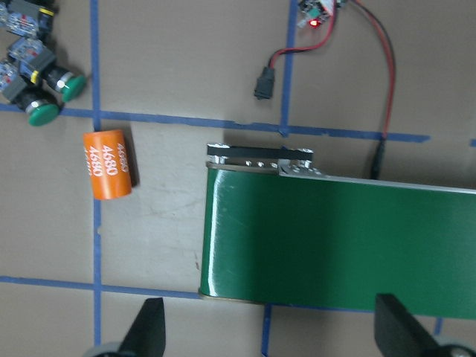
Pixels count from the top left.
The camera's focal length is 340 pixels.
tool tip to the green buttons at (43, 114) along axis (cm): 27.2
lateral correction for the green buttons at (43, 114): left
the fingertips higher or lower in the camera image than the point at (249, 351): higher
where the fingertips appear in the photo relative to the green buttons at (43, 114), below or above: below
